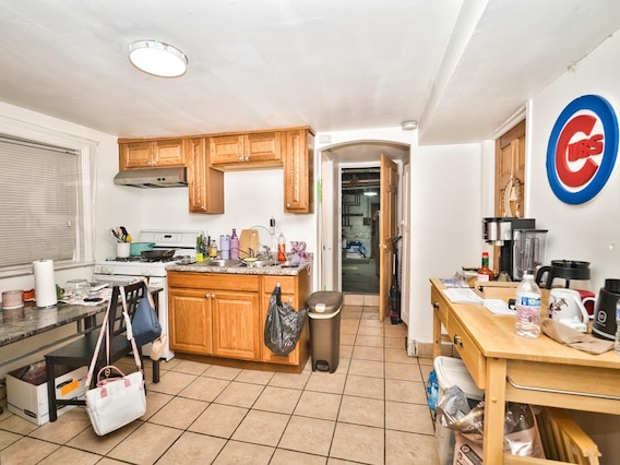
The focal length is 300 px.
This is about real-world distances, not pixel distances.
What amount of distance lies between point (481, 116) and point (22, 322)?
3209mm

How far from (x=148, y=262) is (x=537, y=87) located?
326 cm

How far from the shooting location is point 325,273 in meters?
4.20

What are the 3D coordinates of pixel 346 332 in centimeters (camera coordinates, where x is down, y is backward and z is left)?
(119, -355, -43)

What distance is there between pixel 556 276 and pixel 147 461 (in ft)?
7.44

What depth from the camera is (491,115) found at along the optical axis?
2113 millimetres

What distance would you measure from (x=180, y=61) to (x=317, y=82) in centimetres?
84

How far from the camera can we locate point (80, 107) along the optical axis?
2358 millimetres

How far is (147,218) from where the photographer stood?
3.57 m

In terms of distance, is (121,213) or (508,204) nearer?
(508,204)

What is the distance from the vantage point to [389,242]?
3.92 meters

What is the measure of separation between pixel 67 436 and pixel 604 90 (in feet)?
11.2

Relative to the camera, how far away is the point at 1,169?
2.29 m

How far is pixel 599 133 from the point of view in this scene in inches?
51.3

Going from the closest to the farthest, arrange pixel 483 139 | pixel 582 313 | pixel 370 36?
pixel 582 313, pixel 370 36, pixel 483 139

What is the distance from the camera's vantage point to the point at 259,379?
2.52 m

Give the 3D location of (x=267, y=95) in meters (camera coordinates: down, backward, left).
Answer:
(-0.99, -2.16, 0.31)

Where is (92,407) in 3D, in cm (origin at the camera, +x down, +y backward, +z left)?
(98, -166, 122)

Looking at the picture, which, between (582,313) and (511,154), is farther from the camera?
(511,154)

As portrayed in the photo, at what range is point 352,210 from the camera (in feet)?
24.2

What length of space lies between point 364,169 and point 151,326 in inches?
142

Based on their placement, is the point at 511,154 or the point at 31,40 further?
the point at 511,154

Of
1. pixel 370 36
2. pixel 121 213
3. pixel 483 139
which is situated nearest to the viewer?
pixel 370 36
